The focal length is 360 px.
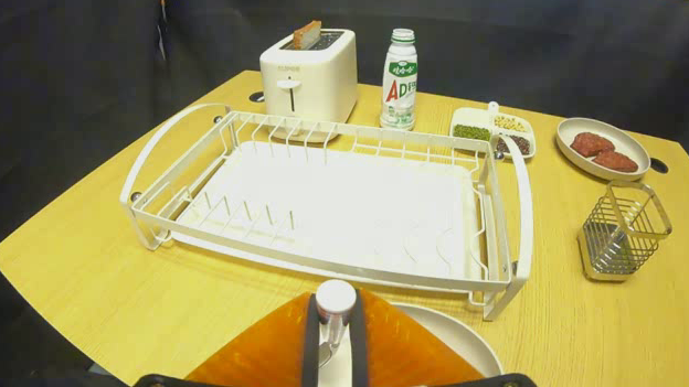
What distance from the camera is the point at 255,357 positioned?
97 mm

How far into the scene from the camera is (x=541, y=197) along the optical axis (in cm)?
45.5

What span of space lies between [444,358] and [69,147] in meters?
1.042

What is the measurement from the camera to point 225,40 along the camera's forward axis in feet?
2.959

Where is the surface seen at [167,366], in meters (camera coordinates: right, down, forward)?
(-0.157, 0.186, 0.265)

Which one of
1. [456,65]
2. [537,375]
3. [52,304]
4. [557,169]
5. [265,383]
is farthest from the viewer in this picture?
[456,65]

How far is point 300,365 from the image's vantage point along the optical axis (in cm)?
9.4

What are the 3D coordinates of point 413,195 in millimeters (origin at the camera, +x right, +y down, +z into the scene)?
(90, 4, 465)

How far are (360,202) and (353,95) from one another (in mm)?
304

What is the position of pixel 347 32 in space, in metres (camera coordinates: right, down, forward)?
(0.006, -0.351, 0.627)

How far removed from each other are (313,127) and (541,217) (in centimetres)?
34.4

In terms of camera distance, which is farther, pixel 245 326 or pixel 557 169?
pixel 557 169

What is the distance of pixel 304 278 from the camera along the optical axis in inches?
14.25

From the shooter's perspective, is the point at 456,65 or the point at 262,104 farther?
the point at 456,65

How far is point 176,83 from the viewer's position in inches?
40.50

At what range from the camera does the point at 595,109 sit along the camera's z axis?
0.756m

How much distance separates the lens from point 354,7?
2.530 ft

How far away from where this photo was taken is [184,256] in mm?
382

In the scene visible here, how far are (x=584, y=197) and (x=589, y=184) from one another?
0.043 m

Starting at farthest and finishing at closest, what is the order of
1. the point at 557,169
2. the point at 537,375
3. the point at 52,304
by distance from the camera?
the point at 557,169 > the point at 52,304 > the point at 537,375

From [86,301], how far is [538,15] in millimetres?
1034

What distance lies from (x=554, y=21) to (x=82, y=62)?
1.211 m

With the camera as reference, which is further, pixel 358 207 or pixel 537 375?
pixel 358 207
